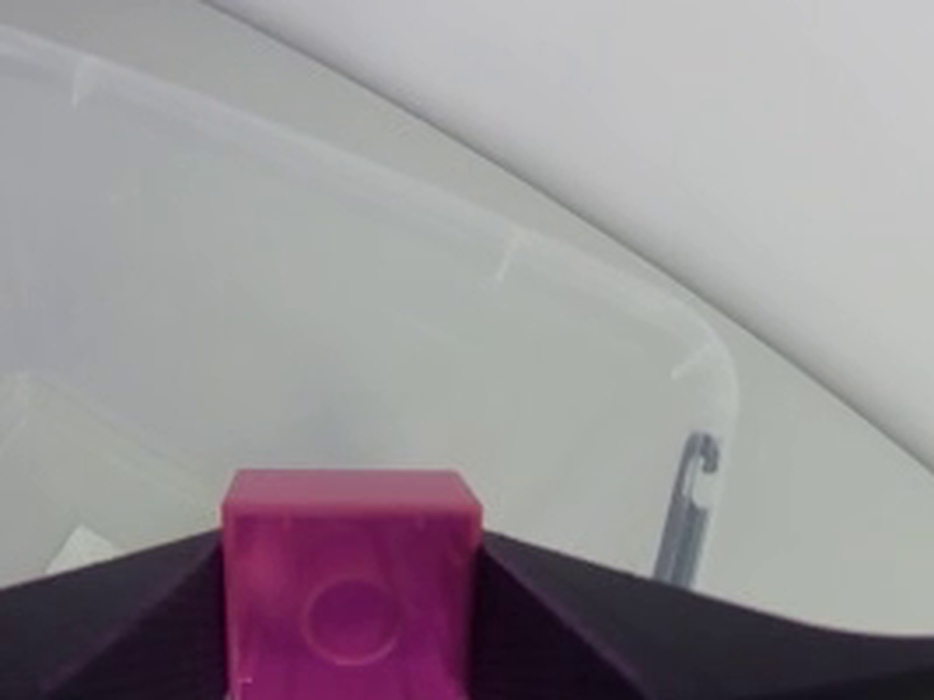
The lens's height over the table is thirty-two centimetres.
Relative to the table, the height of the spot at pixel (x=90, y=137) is fifteen centimetres.
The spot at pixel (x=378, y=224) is sixteen centimetres above the table.
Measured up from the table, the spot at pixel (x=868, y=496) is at zero centimetres.
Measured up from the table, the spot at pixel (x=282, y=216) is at fifteen centimetres.
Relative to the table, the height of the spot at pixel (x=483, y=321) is fifteen centimetres.
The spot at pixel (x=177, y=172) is fifteen centimetres above the table.
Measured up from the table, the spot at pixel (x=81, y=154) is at fifteen centimetres.
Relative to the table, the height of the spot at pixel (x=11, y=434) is zero centimetres.
